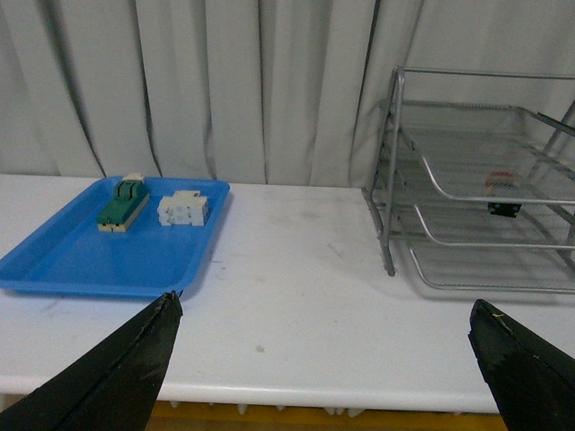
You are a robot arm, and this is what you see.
how much further does the gripper need to advance to be level with the rack near 447,189
Around 282 mm forward.
What left-right shift would put the TCP in line with the rack near 447,189?
Roughly 169 mm to the right for the rack near 447,189.
